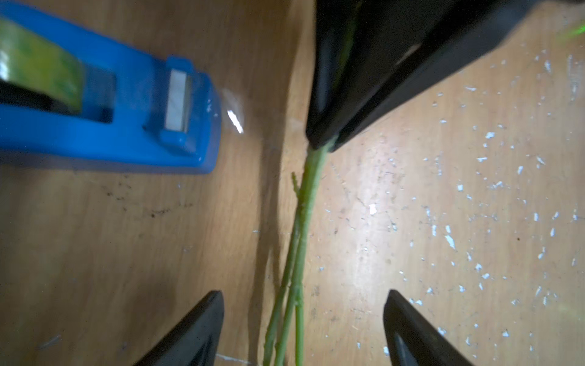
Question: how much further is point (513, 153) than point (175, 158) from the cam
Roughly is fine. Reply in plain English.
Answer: Looks like 104 mm.

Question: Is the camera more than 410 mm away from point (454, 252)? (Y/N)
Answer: N.

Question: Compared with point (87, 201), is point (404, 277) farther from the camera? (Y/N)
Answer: Y.

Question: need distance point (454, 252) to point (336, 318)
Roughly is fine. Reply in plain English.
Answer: roughly 121 mm

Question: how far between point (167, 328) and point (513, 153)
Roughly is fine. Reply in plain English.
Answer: I'd say 327 mm.

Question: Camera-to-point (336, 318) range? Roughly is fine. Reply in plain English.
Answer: Roughly 150 mm from the viewpoint.

